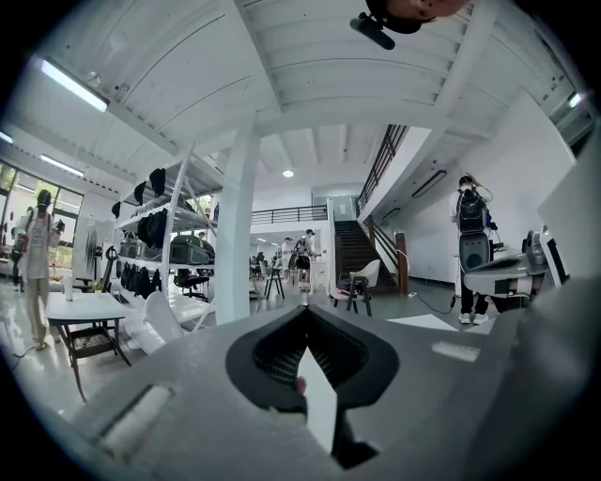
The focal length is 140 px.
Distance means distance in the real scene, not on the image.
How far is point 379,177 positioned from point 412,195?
1.016 metres

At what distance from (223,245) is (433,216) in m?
4.246

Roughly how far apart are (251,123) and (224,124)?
0.489 metres

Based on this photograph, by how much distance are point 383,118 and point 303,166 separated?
5.809 meters

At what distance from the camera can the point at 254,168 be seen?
140.1cm

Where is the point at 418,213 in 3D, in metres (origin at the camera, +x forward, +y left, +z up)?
(3.298, -3.249, 0.648)

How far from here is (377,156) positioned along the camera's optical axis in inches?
132.64

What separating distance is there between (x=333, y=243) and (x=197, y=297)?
276.7 cm

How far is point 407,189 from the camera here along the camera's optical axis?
307.1 cm

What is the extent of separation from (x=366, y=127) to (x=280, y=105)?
15.465 ft

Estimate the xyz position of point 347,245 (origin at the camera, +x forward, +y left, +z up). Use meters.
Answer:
(4.584, -1.518, -0.294)

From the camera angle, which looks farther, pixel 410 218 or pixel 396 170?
pixel 410 218

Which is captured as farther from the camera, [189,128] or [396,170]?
[396,170]

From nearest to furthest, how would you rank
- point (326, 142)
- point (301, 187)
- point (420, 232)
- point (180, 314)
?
point (180, 314) → point (420, 232) → point (326, 142) → point (301, 187)

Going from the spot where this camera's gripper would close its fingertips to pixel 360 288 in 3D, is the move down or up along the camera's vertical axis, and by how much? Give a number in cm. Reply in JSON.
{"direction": "down", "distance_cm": 43.5}

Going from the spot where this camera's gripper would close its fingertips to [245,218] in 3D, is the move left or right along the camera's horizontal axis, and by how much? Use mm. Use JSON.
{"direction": "left", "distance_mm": 537}

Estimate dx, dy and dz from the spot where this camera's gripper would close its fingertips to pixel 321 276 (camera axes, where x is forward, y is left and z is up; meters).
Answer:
(3.273, -0.466, -0.925)

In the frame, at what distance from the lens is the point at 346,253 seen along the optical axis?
433.3 cm

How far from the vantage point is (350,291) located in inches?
45.34

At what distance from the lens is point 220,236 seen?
3.727 ft

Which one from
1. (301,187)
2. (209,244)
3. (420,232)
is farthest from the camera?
(301,187)

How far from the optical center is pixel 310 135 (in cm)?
476.1

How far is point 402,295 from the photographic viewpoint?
240.3cm

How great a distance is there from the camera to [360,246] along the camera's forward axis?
4.418 metres

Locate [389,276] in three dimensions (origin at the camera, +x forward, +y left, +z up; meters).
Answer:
(2.965, -2.042, -0.938)

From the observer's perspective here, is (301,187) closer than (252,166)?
No

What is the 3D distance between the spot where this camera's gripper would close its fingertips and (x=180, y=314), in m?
1.344
